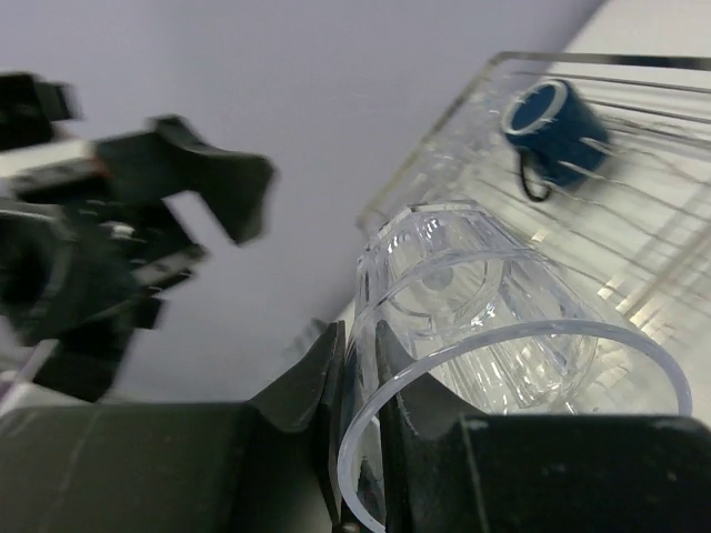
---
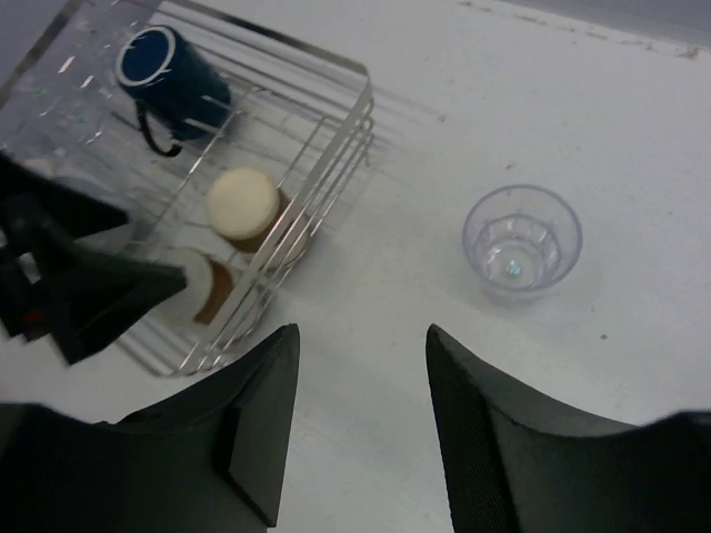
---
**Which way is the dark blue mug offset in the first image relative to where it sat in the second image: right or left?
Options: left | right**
right

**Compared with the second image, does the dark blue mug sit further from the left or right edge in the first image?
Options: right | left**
left

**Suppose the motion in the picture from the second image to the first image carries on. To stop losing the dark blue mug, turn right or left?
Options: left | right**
right

